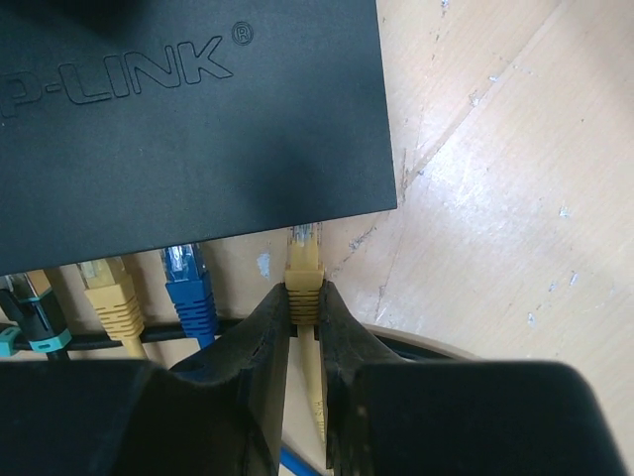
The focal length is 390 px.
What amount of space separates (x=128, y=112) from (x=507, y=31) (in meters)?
0.118

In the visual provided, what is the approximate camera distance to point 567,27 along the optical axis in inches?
4.82

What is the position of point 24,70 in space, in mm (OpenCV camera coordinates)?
(-79, -46, 104)

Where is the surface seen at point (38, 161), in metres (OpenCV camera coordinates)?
(-0.081, -0.023, 0.111)

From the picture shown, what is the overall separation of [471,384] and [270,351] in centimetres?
6.1

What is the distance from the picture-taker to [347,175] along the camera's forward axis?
0.118 m

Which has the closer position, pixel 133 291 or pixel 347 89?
pixel 347 89

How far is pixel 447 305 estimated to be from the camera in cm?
15.4

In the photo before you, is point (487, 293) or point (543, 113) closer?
point (543, 113)

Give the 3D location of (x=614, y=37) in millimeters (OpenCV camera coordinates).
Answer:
(94, -65, 123)

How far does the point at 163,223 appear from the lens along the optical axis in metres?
0.119

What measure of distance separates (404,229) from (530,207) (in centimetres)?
4.6

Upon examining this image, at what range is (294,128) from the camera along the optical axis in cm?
11.3

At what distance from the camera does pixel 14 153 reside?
0.110m

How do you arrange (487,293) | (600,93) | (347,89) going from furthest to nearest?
(487,293) > (600,93) > (347,89)

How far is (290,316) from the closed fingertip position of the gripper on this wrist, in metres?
0.015

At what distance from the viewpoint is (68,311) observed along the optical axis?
15.5 cm

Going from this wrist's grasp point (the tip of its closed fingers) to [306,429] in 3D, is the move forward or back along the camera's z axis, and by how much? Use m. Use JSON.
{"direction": "forward", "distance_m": 0.025}

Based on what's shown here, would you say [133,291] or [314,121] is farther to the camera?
[133,291]

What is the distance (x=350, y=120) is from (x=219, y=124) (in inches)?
1.47

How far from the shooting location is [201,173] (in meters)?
0.115

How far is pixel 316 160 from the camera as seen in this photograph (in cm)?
11.6

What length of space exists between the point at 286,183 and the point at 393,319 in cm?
7.3

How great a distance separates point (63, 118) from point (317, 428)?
0.501 feet

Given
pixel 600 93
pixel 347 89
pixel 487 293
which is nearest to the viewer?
pixel 347 89

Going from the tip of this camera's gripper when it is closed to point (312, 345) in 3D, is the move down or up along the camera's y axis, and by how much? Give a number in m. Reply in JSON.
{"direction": "down", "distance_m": 0.022}

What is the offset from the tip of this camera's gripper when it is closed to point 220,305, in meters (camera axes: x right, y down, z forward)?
(-0.033, 0.006, 0.005)
